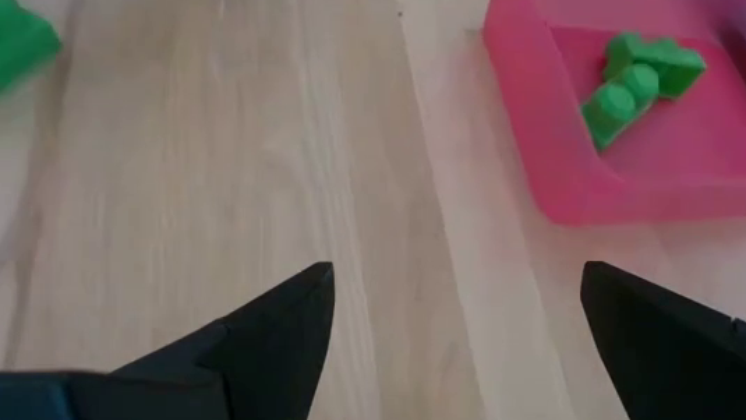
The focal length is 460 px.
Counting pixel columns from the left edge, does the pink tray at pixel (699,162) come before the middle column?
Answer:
No
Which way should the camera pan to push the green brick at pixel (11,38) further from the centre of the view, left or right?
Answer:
Right
